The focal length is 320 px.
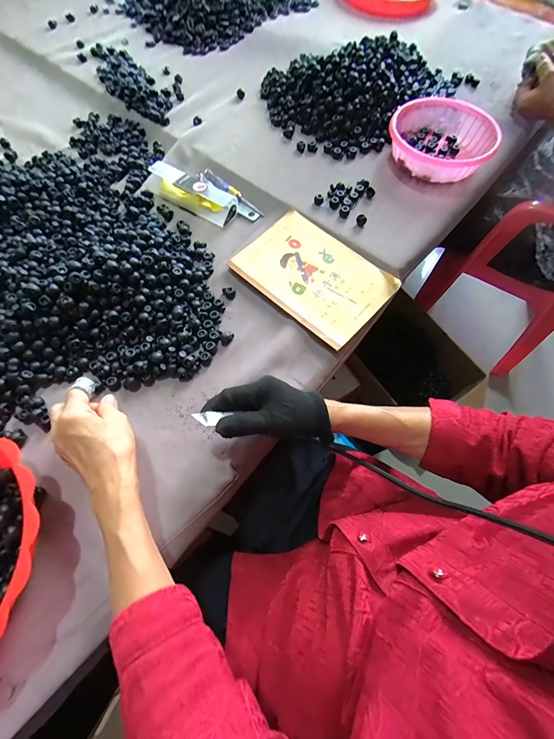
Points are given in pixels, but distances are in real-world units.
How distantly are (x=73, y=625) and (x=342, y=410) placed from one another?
33.3 cm

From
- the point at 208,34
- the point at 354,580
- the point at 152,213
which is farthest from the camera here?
the point at 208,34

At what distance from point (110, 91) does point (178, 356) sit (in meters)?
0.625

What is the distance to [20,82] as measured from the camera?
688 millimetres

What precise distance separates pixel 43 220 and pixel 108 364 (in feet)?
0.901

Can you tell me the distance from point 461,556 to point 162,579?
23.9 cm

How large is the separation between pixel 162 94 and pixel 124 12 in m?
0.403

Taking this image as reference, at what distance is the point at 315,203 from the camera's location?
51.8 cm

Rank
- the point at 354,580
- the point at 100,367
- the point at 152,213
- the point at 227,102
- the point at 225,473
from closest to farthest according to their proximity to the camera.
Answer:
the point at 354,580 < the point at 225,473 < the point at 100,367 < the point at 152,213 < the point at 227,102

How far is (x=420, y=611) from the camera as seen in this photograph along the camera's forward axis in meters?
0.221

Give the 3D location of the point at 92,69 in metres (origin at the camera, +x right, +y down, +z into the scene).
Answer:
(-0.391, -0.635, 0.686)

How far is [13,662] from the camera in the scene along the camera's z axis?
0.296 metres

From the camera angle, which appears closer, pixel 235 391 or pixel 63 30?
pixel 235 391

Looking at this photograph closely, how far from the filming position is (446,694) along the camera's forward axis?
17.7 cm

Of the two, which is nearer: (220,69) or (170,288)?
(170,288)

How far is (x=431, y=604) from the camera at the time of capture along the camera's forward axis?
220 mm

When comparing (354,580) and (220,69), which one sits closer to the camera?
(354,580)

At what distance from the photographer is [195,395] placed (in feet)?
1.334

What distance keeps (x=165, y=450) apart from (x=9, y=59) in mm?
956

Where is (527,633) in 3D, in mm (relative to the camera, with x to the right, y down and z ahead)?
(142, 150, 183)

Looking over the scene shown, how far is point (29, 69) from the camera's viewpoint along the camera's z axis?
70.0cm

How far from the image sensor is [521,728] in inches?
6.12

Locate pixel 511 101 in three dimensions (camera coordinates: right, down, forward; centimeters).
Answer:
(45.6, -52.2, 63.1)
